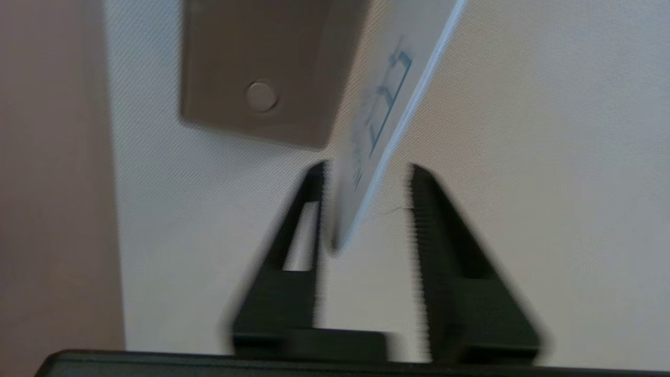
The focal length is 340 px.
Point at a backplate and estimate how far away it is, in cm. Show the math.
Position in the image: (261, 73)
Edge pixels: (181, 69), (348, 74)
Apparent size = √((348 - 181)² + (74 - 69)²) = 167 px
Actual size ≈ 7.9 cm
Distance = focal length · actual size / apparent size = 340 · 7.9 / 167 = 16.1 cm
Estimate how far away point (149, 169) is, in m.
0.192
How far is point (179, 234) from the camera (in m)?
0.213
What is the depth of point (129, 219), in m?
0.207
